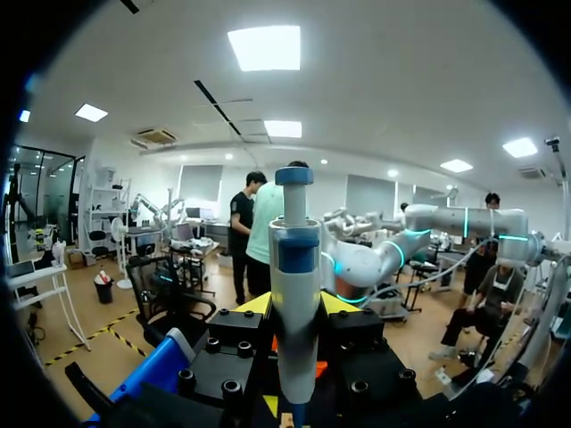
Question: Report the depth value at the surface at x=398, y=197. (Unit: m)
Answer: The depth is 5.32 m.

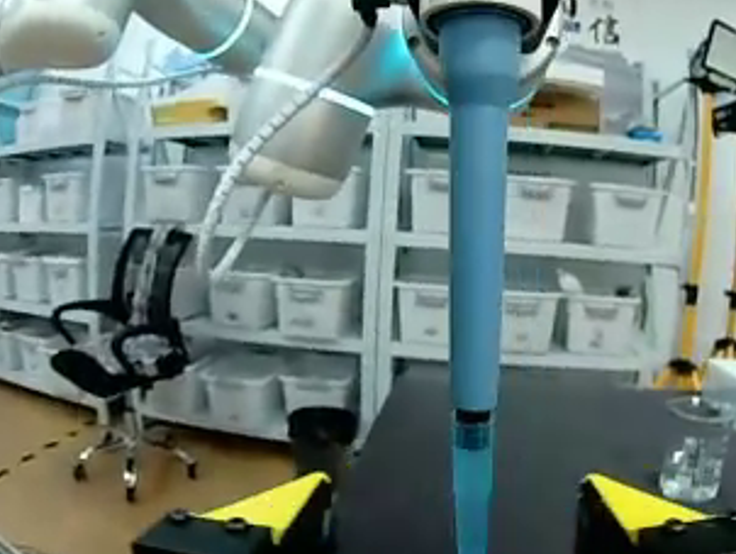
Question: Report the depth value at the surface at x=110, y=552. (Unit: m)
Answer: The depth is 1.29 m.

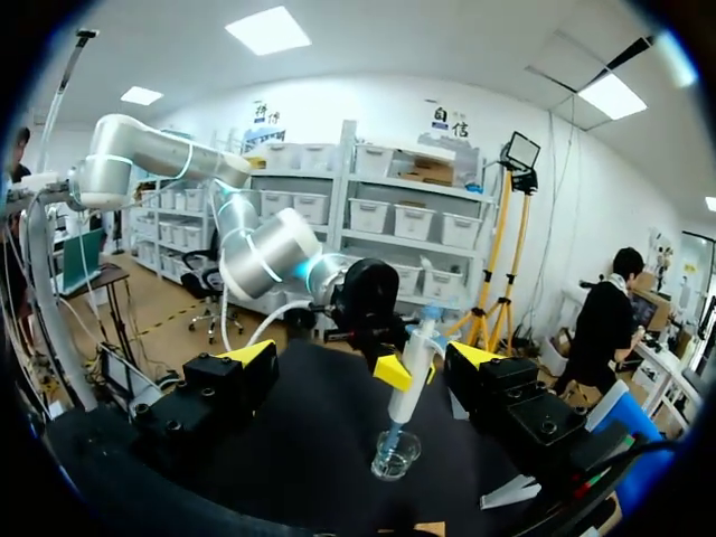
Question: Report the depth value at the surface at x=469, y=176. (Unit: m)
Answer: The depth is 1.93 m.

